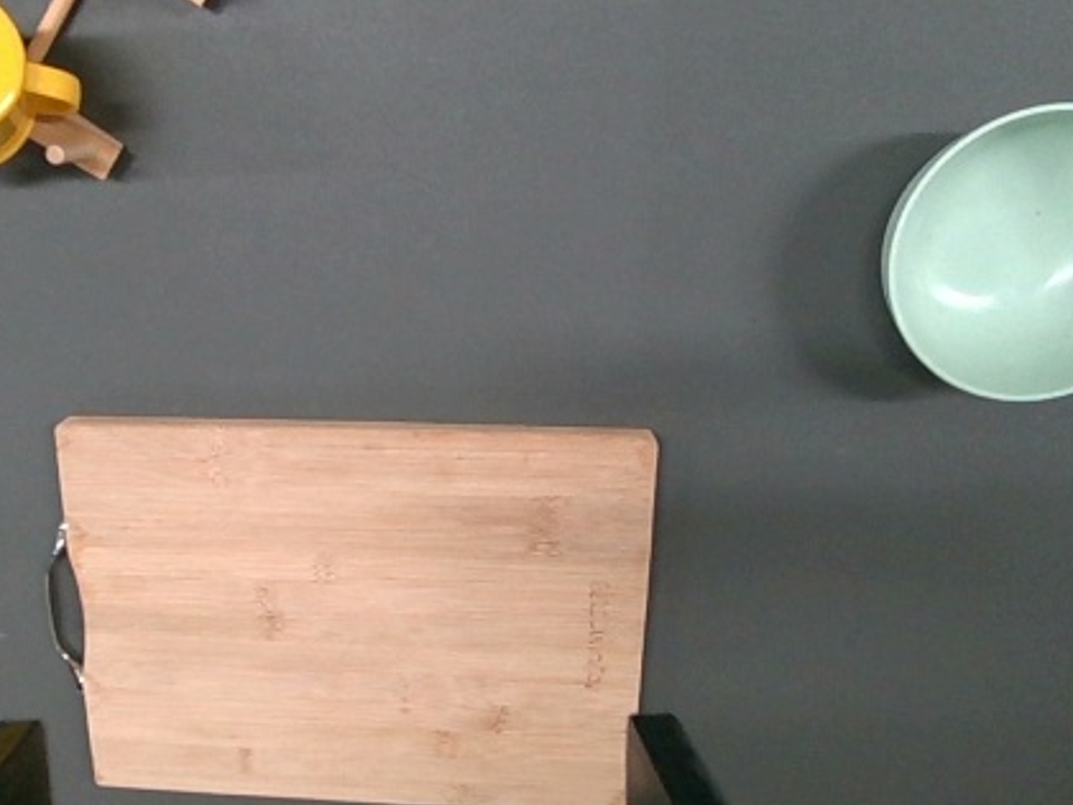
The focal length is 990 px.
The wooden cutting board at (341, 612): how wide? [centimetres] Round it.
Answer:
32
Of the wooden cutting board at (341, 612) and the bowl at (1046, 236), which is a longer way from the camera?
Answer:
wooden cutting board
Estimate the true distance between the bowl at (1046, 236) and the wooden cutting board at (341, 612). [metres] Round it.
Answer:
0.41
